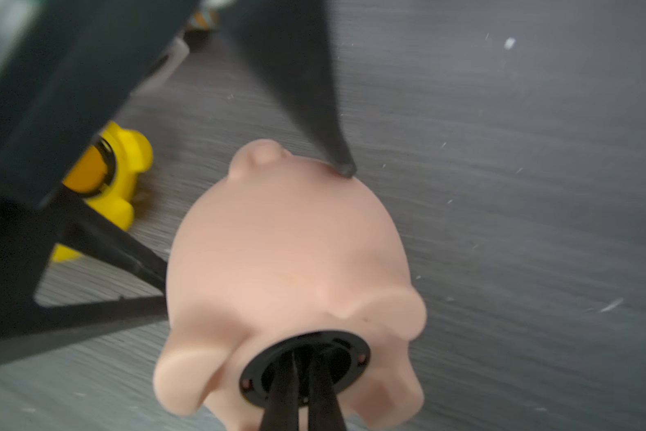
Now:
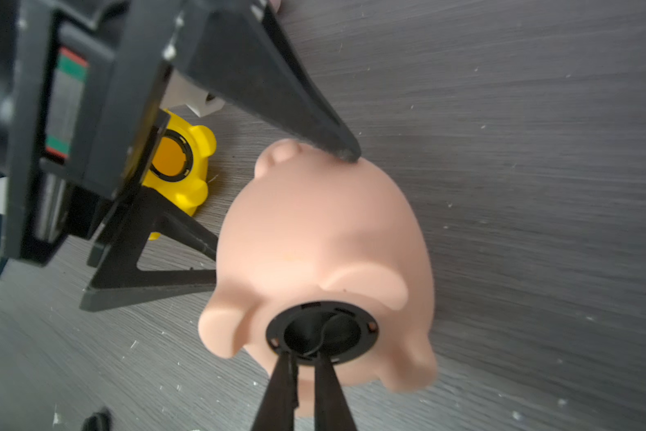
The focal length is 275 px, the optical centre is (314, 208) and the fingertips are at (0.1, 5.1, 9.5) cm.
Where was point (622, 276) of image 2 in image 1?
[565, 368]
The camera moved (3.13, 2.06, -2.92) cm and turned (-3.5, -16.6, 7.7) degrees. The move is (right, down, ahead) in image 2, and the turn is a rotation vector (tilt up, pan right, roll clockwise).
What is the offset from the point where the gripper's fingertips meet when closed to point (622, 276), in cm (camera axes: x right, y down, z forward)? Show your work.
Same point in image 1: (565, 368)
Lens distortion: small
Without the rotation = (565, 368) rotated by (3.5, 16.6, -7.7) degrees = (786, 355)
Disparity in x = 786 − 622 = 164 px
Pixels from centre = 786 − 314 = 472 px
Depth = (focal length × move right − pixels from centre × move ahead) ÷ disparity = (275 × 3.13 − 472 × (-2.92)) ÷ 164 = (860.75 − (-1378.24)) ÷ 164 = 2238.99 ÷ 164 = 13.7 cm
Right of the camera ≈ 15.4 cm
Down from the camera ≈ 3.2 cm
From the fingertips = (right, down, depth) − fingertips = (15.4, 3.2, 13.7) − (0.1, 5.1, 9.5) = (15.3, -1.9, 4.2) cm
Between the fingers? no
